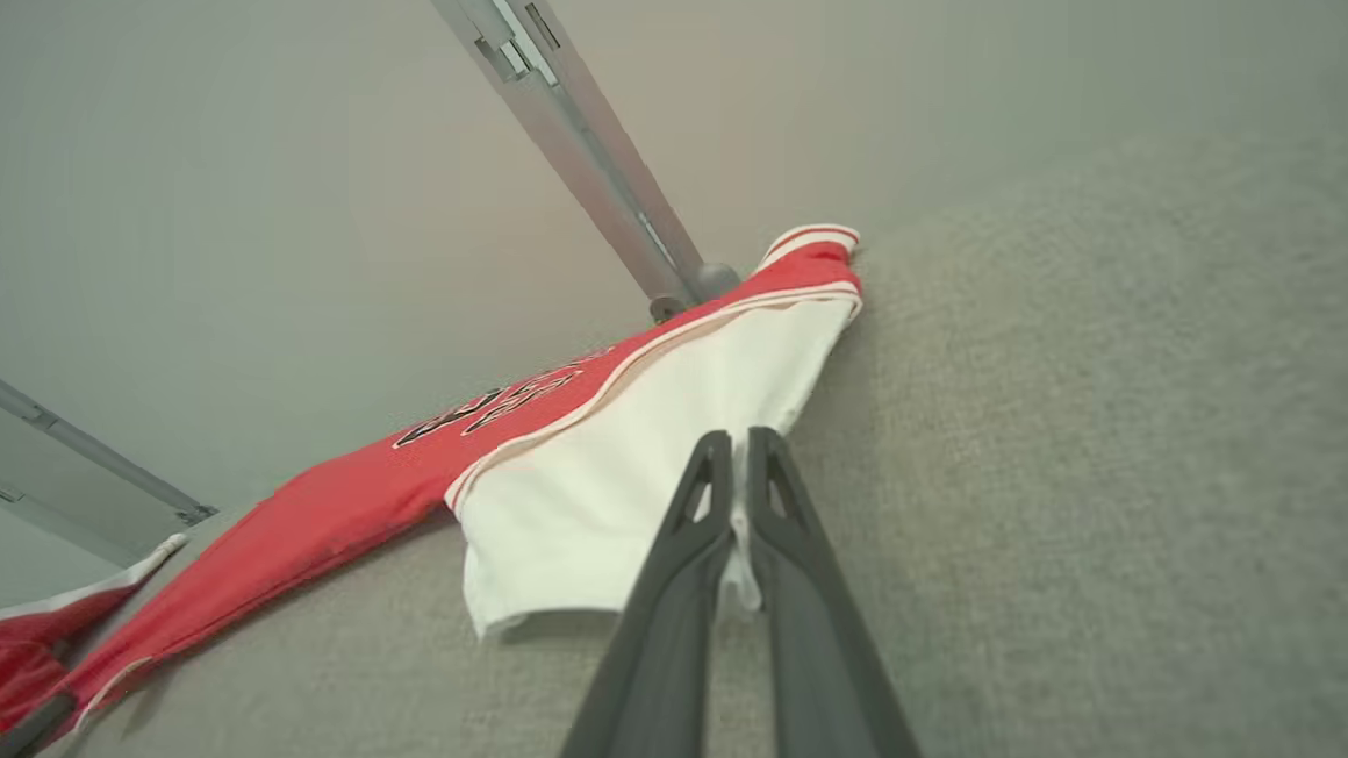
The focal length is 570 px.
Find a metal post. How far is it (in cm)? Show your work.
Position in the image: (581, 135)
Opposite edges: (545, 156), (612, 109)
Size in pixels = sqrt((612 - 545)^2 + (156 - 109)^2) = 82 px
True size: about 6.9 cm
Depth = focal length * true size / size in pixels = 570 * 6.9 / 82 = 48.0 cm
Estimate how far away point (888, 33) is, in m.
0.413
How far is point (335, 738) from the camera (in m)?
0.172
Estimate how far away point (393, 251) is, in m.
0.558
